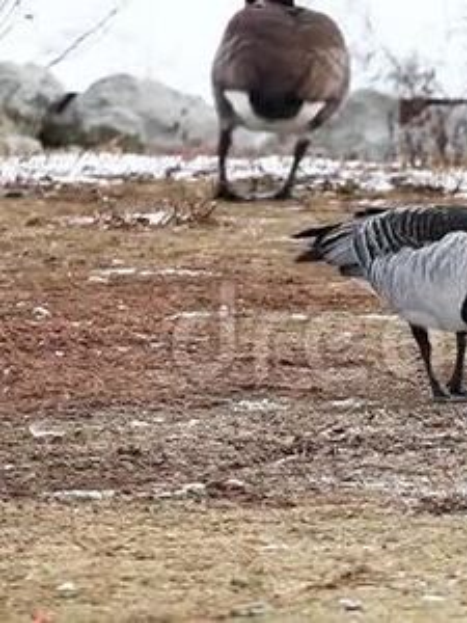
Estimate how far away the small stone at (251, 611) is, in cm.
920.3
